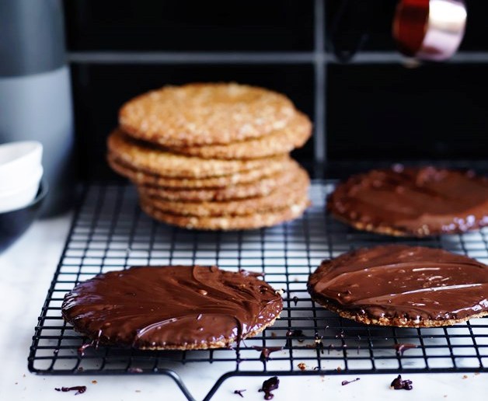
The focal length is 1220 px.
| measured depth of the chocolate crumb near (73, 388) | 575 millimetres |
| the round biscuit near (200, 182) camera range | 696 millimetres |
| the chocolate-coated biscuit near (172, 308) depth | 596 millimetres |
